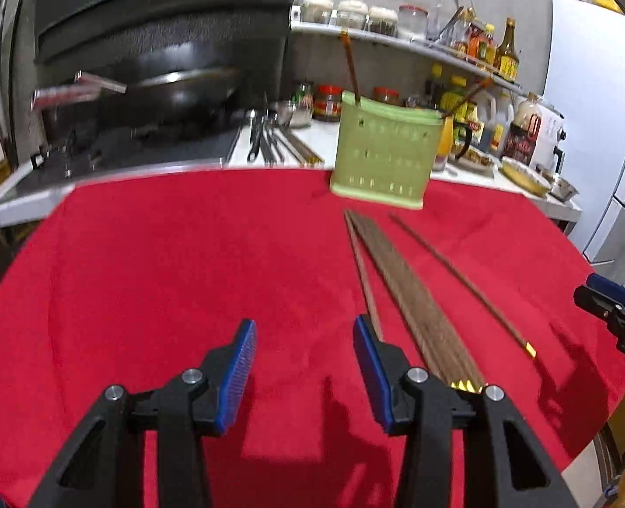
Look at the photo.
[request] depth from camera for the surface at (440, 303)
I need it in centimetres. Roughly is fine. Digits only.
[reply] 24
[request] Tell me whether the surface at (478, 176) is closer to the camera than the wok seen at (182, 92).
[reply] no
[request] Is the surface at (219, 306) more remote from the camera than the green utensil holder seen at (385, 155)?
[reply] no
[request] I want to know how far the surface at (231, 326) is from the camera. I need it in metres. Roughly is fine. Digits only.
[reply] 0.20
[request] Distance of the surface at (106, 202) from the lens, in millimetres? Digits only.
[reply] 316
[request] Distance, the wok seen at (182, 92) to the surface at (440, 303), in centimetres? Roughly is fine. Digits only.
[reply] 53
